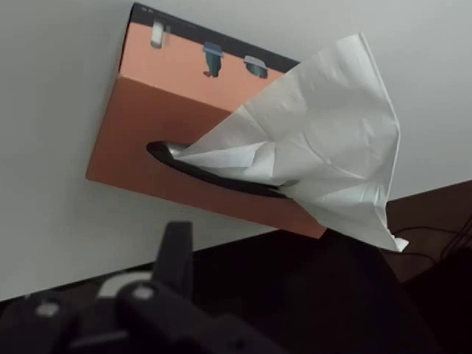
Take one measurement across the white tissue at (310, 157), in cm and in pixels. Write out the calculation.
True size ≈ 14.7 cm
Edge pixels: (263, 89), (372, 245)
Size in pixels = √((372 − 263)² + (245 − 89)²) = 190 px
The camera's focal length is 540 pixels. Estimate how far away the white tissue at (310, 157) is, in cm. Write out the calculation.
Depth = focal length × true size ÷ size in pixels = 540 × 14.7 ÷ 190 = 41.8 cm
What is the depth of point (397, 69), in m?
0.55
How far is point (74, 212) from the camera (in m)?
0.67
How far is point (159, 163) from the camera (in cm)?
45.9
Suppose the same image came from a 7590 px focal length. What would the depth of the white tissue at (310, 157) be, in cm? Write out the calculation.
Depth = focal length × true size ÷ size in pixels = 7590 × 14.7 ÷ 190 = 587.2 cm
